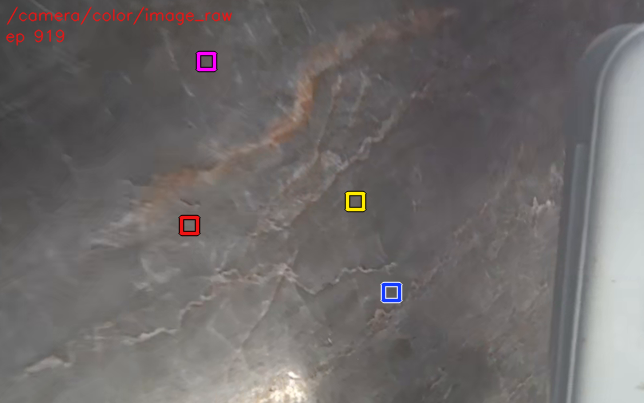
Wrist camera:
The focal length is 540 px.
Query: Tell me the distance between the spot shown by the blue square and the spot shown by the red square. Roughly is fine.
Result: A string stretched from the spot shown by the blue square to the spot shown by the red square would measure 0.10 metres.
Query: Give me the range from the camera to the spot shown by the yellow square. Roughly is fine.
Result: The estimated depth of the spot shown by the yellow square from the camera is 0.24 metres.
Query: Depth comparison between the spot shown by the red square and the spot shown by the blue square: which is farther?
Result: Of the spot shown by the red square and the spot shown by the blue square, the one farther from the camera is the spot shown by the blue square.
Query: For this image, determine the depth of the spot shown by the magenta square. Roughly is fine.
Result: From the lens, the spot shown by the magenta square is about 0.20 metres away.
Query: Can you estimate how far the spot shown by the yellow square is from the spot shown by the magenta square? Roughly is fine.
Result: distance from the spot shown by the magenta square to the spot shown by the yellow square is roughly 0.08 metres
